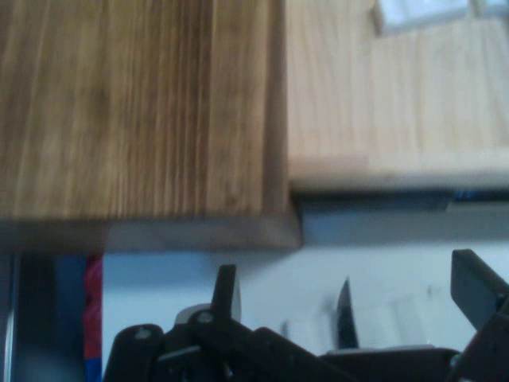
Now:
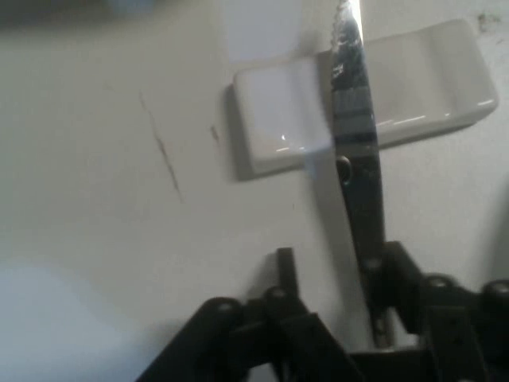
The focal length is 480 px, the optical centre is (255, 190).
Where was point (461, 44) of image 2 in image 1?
[410, 313]
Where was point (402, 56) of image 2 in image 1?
[376, 318]
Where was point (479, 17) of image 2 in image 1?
[428, 292]
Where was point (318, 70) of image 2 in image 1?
[331, 324]
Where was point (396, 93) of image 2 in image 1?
[373, 340]
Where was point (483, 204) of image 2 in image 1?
out of view
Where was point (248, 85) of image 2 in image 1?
[294, 330]
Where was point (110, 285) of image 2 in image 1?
out of view
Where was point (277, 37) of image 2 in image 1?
[312, 296]
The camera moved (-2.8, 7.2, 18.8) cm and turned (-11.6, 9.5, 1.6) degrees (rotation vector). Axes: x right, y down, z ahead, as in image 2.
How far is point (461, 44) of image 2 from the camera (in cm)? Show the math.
Same point in image 1: (410, 313)
Lens distortion: small
With the camera's turn undone = (410, 313) rotated by (11.6, -9.5, -1.6) degrees = (324, 207)
Disparity in y = 207 − 44 = 163 px
Pixels from centre = 207 − 190 = 17 px
Depth = (focal length × move down − pixels from centre × move ahead) / disparity = (480 × 7.2 − 17 × 18.8) / 163 = (3456 − 319.6) / 163 = 3136.4 / 163 = 19.2 cm
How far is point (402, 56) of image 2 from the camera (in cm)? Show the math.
Same point in image 1: (376, 318)
Lens distortion: small
With the camera's turn undone = (376, 318) rotated by (11.6, -9.5, -1.6) degrees = (293, 214)
Disparity in y = 214 − 56 = 158 px
Pixels from centre = 214 − 190 = 24 px
Depth = (focal length × move down − pixels from centre × move ahead) / disparity = (480 × 7.2 − 24 × 18.8) / 158 = (3456 − 451.2) / 158 = 3004.8 / 158 = 19.0 cm
